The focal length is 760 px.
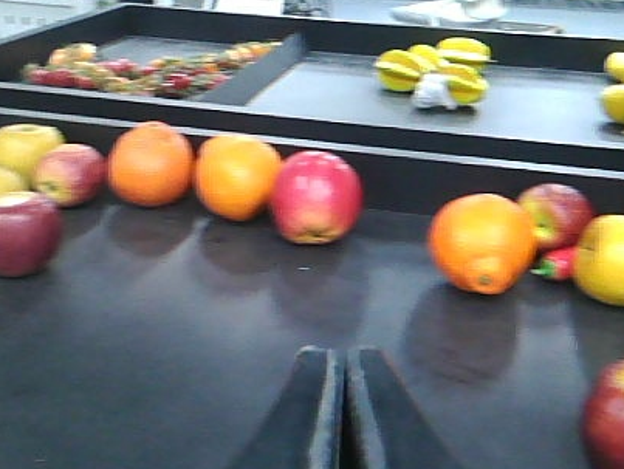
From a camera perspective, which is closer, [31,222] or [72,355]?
[72,355]

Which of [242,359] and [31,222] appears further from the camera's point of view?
[31,222]

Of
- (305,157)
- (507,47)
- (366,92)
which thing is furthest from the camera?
(507,47)

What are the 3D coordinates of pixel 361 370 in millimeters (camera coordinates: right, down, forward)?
(7, 20, 111)

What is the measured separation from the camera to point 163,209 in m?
0.893

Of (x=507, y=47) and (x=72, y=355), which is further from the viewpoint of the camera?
(x=507, y=47)

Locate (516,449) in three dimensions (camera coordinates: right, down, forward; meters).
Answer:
(0.139, 0.147, 0.524)

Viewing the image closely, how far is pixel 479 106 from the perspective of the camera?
52.33 inches

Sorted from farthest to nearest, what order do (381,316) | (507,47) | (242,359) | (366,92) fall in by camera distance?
(507,47) > (366,92) > (381,316) > (242,359)

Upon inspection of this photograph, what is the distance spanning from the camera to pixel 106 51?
163.3cm

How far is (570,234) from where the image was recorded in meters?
0.760

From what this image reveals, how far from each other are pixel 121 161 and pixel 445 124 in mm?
565

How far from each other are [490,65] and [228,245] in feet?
3.280

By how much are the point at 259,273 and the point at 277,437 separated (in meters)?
0.663

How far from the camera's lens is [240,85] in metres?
1.305

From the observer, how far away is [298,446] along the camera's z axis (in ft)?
0.286

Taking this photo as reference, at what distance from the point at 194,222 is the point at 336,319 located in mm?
259

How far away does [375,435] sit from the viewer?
0.090 meters

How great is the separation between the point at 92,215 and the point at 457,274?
0.419m

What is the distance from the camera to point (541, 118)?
4.168 ft

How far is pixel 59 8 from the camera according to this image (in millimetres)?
1747

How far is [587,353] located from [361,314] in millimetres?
193

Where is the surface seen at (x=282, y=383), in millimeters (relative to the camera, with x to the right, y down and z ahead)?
(-22, 113, 586)
